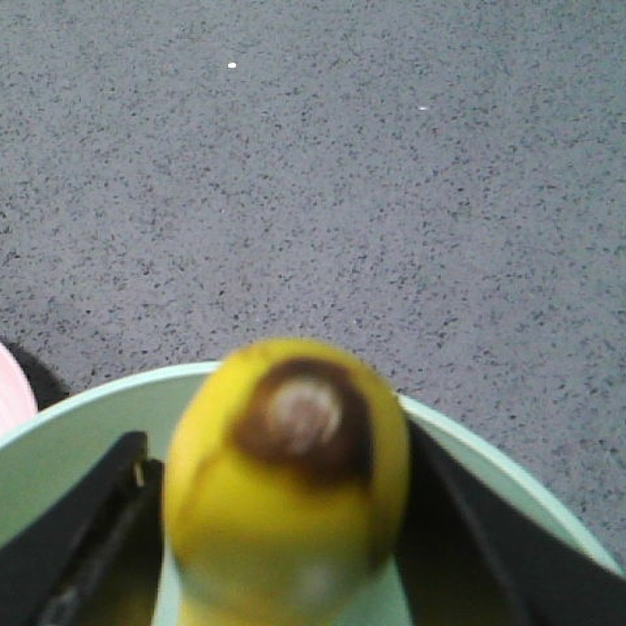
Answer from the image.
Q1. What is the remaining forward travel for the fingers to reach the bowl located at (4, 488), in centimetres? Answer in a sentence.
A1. Along the tool axis, the bowl located at (4, 488) sits beyond the tool tip by 5.0 centimetres.

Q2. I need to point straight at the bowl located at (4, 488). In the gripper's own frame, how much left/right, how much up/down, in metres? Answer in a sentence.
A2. The in-plane displacement from the gripper axis to the bowl located at (4, 488) amounts to 0.073 metres left and 0.041 metres down.

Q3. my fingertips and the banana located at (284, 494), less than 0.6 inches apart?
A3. nope

